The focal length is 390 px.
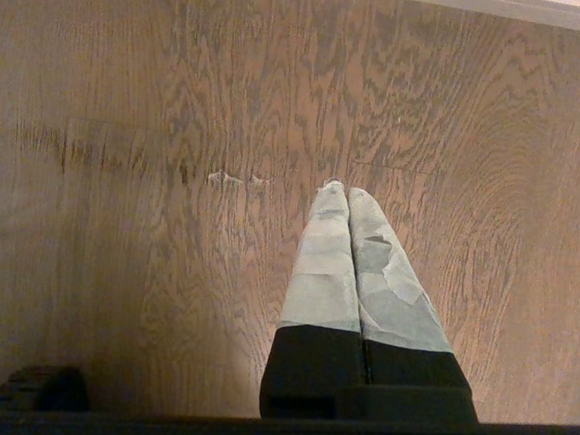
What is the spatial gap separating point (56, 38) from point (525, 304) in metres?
0.77

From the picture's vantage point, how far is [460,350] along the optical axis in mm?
580

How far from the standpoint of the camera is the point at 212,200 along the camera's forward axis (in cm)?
55.9

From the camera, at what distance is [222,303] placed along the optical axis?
578 mm

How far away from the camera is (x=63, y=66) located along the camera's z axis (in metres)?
0.54

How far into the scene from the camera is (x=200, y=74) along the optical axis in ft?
1.76

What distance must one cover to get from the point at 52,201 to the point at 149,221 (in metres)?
0.14

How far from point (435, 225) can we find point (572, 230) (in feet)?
0.68

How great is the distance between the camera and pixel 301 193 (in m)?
0.55

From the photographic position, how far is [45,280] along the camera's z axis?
1.898 ft

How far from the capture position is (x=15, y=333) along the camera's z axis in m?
0.59

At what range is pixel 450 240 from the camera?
55.9 cm

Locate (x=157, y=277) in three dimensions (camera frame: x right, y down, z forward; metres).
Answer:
(-0.192, 0.087, 0.575)

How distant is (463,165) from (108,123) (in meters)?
0.50

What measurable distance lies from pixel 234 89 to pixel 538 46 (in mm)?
425

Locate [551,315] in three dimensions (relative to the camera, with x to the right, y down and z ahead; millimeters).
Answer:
(399, 149, 571)

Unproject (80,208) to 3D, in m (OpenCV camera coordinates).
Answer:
(-0.298, -0.012, 0.565)

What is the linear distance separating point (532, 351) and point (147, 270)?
1.952 feet
